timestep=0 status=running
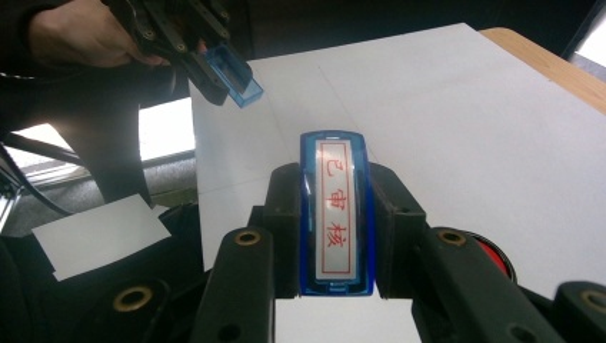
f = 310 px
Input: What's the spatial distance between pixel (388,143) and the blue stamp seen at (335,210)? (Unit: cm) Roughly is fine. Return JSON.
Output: {"answer_cm": 30}
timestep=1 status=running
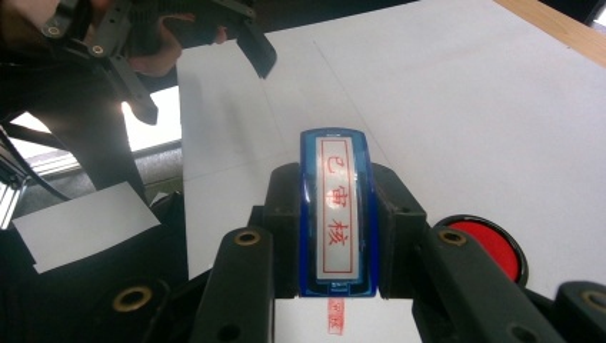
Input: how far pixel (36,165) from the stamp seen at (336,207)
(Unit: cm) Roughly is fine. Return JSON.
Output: {"answer_cm": 168}
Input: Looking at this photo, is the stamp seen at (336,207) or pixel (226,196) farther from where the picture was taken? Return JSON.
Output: {"answer": "pixel (226,196)"}
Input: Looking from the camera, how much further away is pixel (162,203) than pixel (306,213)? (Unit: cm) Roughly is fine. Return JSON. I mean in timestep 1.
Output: {"answer_cm": 31}
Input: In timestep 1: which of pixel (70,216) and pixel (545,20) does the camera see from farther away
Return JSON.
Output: {"answer": "pixel (545,20)"}
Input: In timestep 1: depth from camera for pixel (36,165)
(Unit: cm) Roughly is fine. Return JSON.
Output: {"answer_cm": 131}
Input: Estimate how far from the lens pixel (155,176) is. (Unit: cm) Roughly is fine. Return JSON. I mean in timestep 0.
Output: {"answer_cm": 137}
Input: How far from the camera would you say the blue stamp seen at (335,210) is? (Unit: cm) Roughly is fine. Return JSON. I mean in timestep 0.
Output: {"answer_cm": 9}
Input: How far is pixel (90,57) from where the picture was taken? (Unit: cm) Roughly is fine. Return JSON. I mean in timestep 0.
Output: {"answer_cm": 29}
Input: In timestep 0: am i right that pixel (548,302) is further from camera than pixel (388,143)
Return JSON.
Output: {"answer": false}
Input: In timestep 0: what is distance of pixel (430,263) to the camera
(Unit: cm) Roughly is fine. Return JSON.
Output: {"answer_cm": 7}
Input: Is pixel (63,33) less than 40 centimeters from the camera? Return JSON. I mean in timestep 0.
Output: {"answer": true}
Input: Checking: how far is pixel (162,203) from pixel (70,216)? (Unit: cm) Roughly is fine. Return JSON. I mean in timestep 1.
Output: {"answer_cm": 10}
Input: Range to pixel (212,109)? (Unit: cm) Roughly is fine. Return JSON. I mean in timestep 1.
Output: {"answer_cm": 38}
